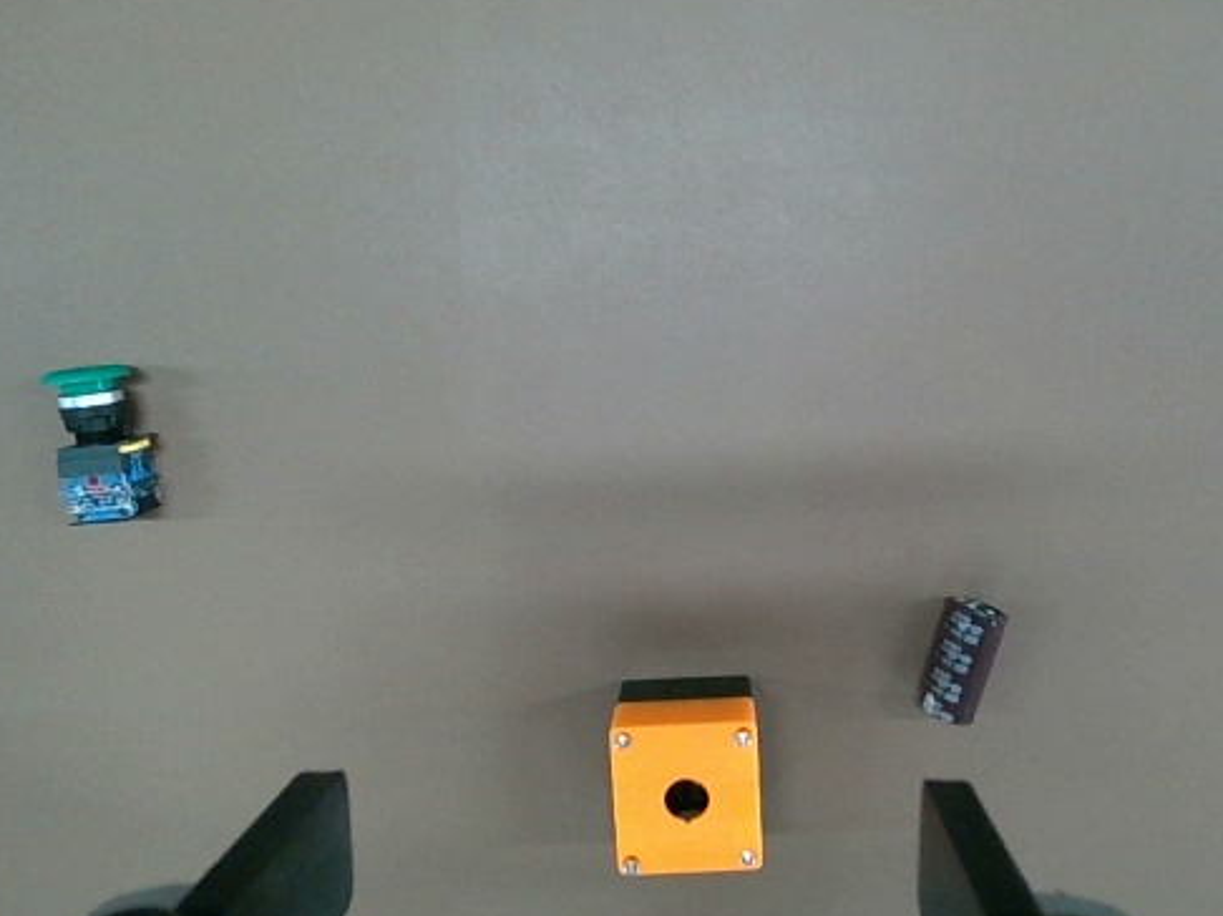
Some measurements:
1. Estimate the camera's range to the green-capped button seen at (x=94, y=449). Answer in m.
~0.483 m
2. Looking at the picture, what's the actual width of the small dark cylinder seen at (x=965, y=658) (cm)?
~3.4 cm
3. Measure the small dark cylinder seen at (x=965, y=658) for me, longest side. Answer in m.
~0.067 m
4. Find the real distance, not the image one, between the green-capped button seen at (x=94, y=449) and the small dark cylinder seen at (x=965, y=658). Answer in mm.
~454 mm
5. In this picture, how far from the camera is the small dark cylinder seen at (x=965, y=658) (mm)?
~505 mm
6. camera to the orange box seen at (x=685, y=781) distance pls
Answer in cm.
~48.6 cm
